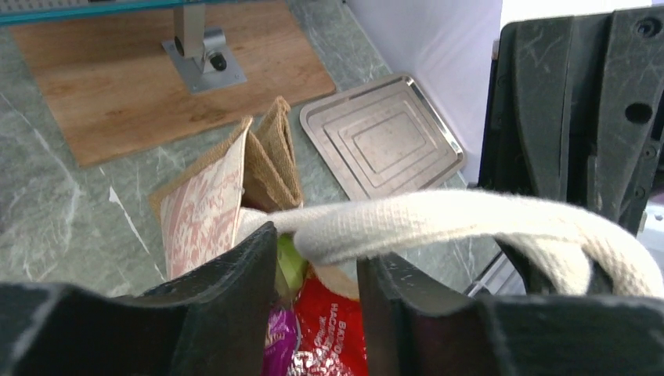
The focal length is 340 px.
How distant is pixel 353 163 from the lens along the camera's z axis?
62.4cm

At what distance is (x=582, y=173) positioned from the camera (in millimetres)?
121

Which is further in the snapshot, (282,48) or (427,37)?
(427,37)

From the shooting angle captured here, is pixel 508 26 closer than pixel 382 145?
Yes

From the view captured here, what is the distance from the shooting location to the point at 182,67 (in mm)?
522

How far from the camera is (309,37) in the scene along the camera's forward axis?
0.69 meters

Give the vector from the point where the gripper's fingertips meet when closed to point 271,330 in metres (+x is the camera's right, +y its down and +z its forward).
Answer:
(-0.043, 0.097, 0.126)

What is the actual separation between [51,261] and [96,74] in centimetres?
25.6

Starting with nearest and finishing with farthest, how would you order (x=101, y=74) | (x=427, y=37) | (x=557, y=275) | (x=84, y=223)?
(x=557, y=275)
(x=84, y=223)
(x=101, y=74)
(x=427, y=37)

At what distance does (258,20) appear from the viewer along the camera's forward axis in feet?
2.08

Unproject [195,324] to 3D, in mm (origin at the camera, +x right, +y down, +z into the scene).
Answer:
(-25, 25, 61)

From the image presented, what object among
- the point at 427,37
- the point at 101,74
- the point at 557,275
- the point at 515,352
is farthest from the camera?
the point at 427,37

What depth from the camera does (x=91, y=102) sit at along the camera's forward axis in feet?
1.47

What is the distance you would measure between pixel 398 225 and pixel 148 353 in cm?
7.1

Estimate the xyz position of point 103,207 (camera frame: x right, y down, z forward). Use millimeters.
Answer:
(-285, 22, 420)

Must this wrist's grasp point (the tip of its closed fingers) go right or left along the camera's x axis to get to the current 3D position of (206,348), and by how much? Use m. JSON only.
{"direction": "left", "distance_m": 0.019}

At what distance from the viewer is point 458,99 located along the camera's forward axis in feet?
2.42

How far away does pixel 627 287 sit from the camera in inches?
3.77

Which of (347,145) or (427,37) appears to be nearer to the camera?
(347,145)

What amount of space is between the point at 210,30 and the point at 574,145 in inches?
19.24

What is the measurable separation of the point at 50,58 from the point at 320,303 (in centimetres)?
47.8

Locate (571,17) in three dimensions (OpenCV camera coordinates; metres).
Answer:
(0.095, -0.068, 0.132)

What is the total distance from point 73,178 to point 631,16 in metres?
0.52

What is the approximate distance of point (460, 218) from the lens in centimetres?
9.9

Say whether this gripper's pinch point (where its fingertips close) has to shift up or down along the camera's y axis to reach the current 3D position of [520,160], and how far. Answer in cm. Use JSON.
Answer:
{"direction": "up", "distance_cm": 3.1}

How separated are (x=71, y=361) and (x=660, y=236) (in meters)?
0.34

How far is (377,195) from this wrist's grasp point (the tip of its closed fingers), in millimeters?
482
